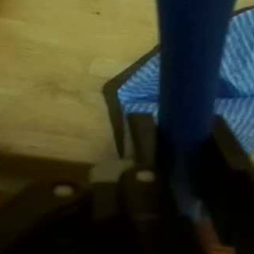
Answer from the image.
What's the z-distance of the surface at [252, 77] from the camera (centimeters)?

I'd say 51.7 centimeters.

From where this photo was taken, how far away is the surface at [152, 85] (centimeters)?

Roughly 52.5 centimeters from the viewpoint.

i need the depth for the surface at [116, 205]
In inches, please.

About 4.9 inches from the camera.

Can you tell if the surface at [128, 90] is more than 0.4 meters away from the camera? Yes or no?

Yes

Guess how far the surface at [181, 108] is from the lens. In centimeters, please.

The depth is 14.5 centimeters.

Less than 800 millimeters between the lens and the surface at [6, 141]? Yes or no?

Yes

